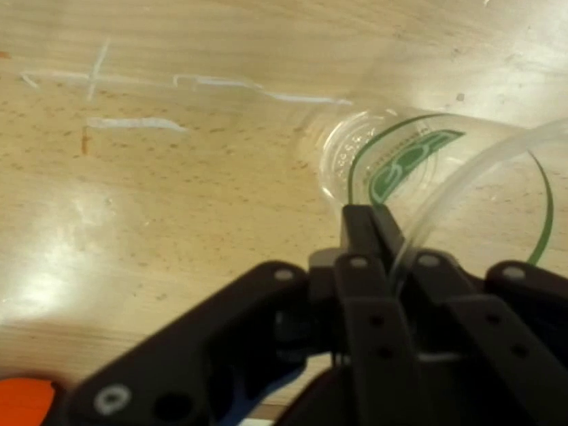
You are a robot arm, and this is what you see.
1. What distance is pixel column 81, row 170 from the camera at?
0.229 m.
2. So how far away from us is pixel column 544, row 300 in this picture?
0.110 m.
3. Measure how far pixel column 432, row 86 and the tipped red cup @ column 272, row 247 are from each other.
No tipped red cup in this image.
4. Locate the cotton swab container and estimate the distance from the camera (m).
Not in this picture.
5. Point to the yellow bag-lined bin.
No yellow bag-lined bin in view.
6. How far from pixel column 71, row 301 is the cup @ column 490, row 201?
0.222 m.
